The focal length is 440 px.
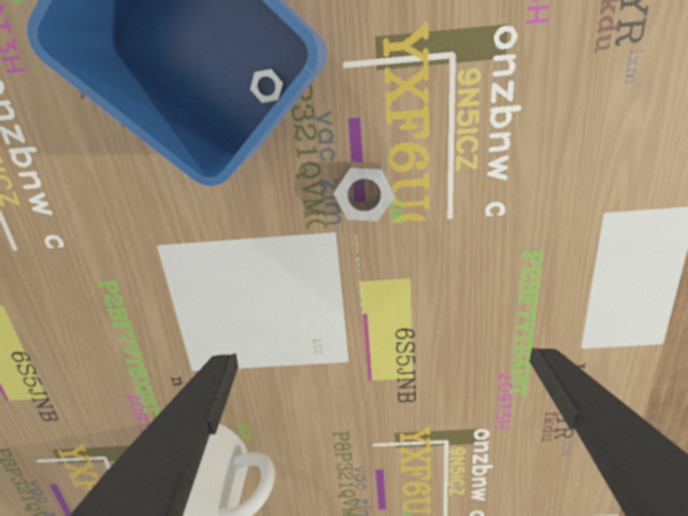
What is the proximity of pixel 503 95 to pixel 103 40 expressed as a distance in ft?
0.72

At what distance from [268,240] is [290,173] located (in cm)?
4.9

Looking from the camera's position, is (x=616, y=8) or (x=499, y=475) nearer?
(x=616, y=8)

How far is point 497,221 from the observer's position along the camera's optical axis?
29.1 centimetres

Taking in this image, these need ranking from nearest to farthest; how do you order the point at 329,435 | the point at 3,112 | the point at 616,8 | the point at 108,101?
1. the point at 108,101
2. the point at 616,8
3. the point at 3,112
4. the point at 329,435

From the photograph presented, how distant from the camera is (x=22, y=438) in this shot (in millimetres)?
380

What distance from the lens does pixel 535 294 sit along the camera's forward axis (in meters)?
0.31

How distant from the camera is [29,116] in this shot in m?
0.27

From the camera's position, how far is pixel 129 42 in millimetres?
248

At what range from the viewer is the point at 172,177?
283 mm

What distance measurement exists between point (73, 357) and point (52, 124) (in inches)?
6.98

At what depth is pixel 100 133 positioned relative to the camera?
0.27 metres

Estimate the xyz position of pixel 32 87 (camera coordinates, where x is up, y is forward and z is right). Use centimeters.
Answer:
(10.0, 26.1, -18.3)

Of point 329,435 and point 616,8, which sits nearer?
point 616,8

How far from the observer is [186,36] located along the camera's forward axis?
246 mm

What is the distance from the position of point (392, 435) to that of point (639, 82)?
30.4cm

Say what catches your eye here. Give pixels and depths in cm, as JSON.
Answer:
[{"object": "bin", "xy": [183, 70], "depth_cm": 25.3}, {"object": "nut", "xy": [370, 206], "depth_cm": 27.7}]

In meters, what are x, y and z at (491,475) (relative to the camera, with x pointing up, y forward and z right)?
(-0.191, 0.389, 0.130)
